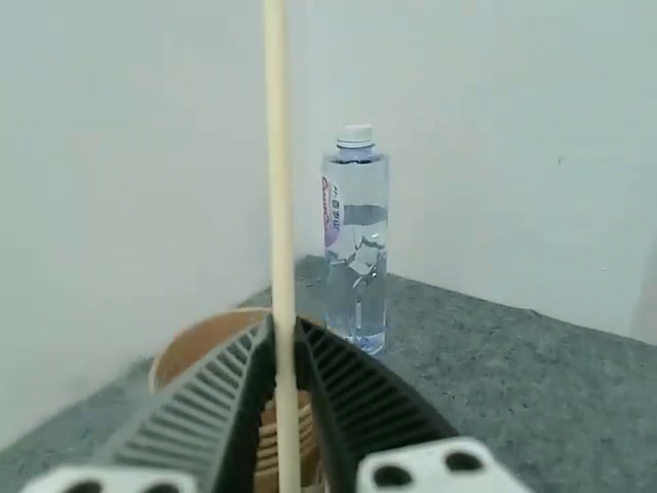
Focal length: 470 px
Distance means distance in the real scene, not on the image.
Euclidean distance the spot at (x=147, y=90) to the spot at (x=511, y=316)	42.0 cm
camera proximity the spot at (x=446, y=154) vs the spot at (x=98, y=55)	the spot at (x=98, y=55)
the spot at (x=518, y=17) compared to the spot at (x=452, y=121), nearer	the spot at (x=518, y=17)
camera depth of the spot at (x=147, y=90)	42.7 cm
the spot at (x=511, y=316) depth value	48.3 cm
